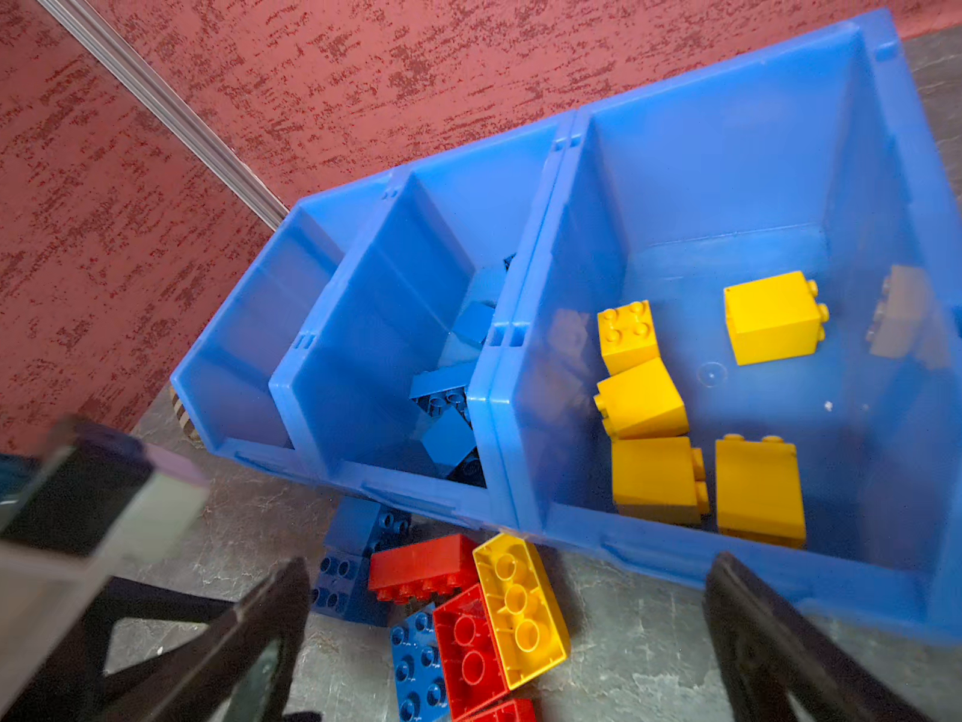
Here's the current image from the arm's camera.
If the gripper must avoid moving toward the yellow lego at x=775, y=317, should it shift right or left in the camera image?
left
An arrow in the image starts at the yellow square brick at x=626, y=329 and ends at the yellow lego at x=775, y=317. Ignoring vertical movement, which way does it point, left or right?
right
